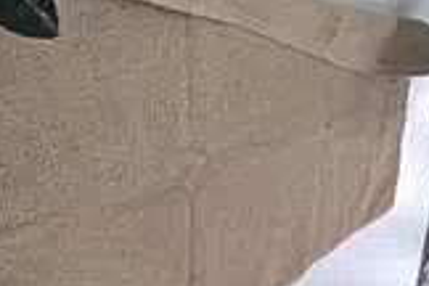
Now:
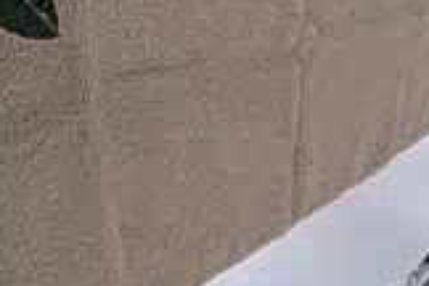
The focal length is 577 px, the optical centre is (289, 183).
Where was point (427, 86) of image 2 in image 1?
[345, 190]
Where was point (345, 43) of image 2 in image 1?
[242, 166]
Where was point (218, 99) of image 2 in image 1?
[88, 244]
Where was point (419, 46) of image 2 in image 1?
[331, 155]
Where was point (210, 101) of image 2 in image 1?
[77, 249]
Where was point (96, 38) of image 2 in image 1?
out of view
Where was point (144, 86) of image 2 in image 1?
out of view
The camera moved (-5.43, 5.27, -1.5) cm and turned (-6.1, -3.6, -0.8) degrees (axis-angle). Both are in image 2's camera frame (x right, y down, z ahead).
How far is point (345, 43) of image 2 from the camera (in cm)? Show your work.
Match in image 1: (242, 166)
Lens distortion: small
With the camera's turn undone = (242, 166) rotated by (6.1, 3.6, 0.8) degrees = (279, 104)
Shift in x = 279 - 345 = -66 px
Pixels from centre = 279 - 289 = -10 px
Depth = (focal length * move right - pixels from centre * move ahead) / shift = (577 * (-5.43) - (-10) * (-1.5)) / (-66) = (-3133.11 - 15) / (-66) = -3148.11 / (-66) = 47.7 cm
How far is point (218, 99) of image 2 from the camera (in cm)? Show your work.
Match in image 1: (88, 244)
Lens distortion: small
With the camera's turn undone = (88, 244) rotated by (6.1, 3.6, 0.8) degrees = (128, 179)
Shift in x = 128 - 218 = -90 px
Pixels from centre = 128 - 289 = -161 px
Depth = (focal length * move right - pixels from centre * move ahead) / shift = (577 * (-5.43) - (-161) * (-1.5)) / (-90) = (-3133.11 - 241.5) / (-90) = -3374.61 / (-90) = 37.5 cm
